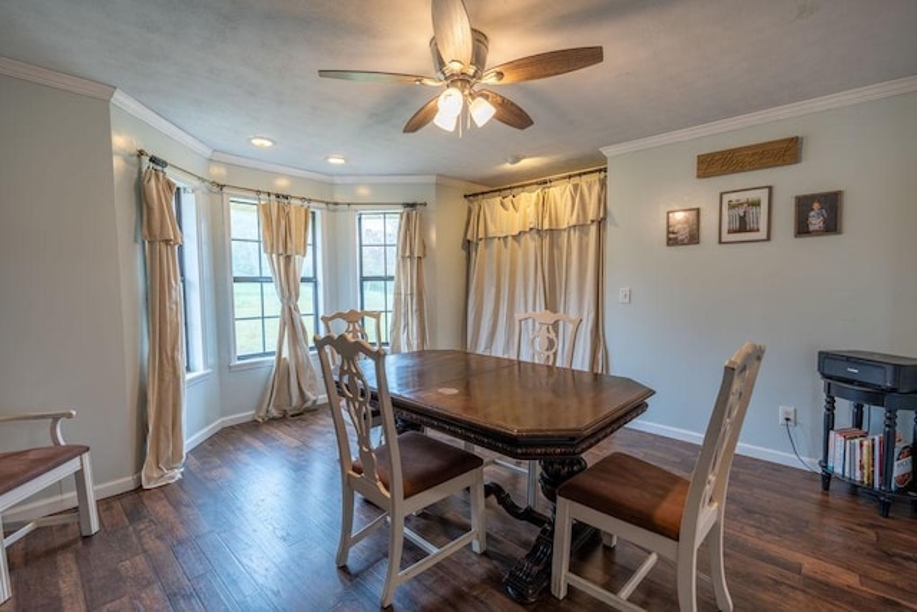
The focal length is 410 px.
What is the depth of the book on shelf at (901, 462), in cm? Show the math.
Edges: (901, 440), (900, 490)
Real size ≈ 26.1 cm
Size in the image = √((901 - 900)² + (490 - 440)²) = 50 px
Distance from the camera = focal length · real size / size in the image = 410 · 26.1 / 50 = 214.0 cm
